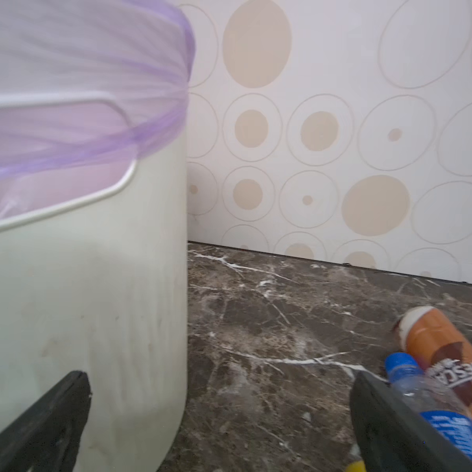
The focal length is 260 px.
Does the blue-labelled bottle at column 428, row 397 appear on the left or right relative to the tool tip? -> Right.
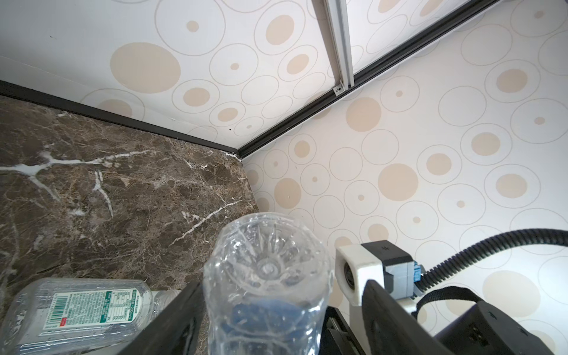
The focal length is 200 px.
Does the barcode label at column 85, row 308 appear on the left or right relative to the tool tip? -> Left.
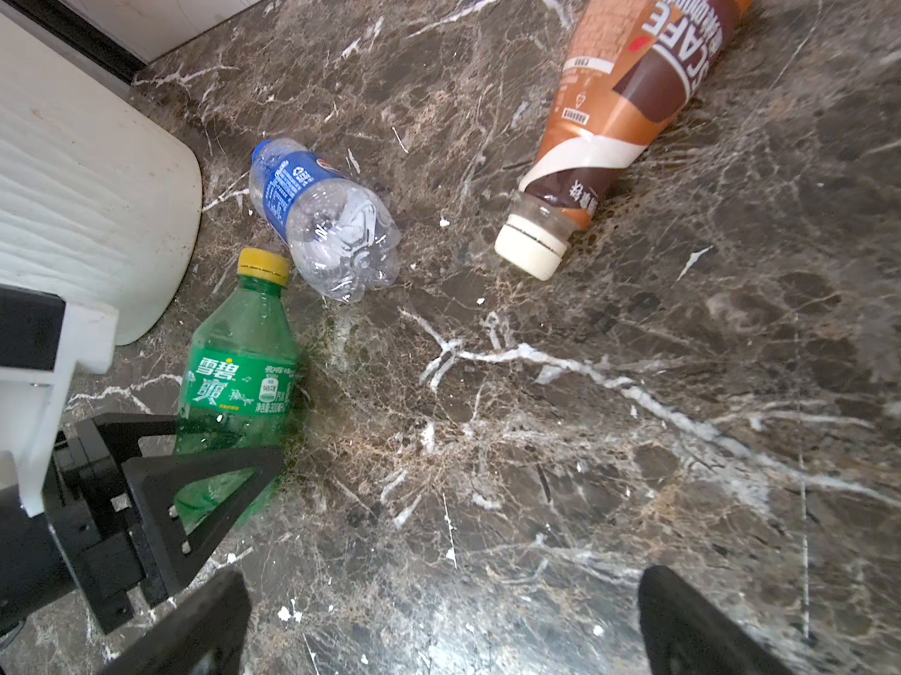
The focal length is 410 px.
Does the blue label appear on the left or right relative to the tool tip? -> Left.
